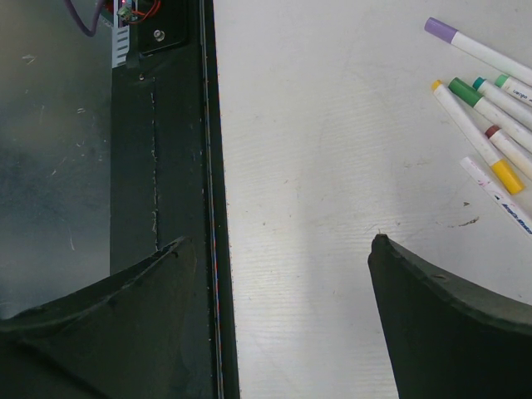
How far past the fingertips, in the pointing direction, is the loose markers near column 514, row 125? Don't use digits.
sixteen centimetres
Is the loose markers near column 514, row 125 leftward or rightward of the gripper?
right
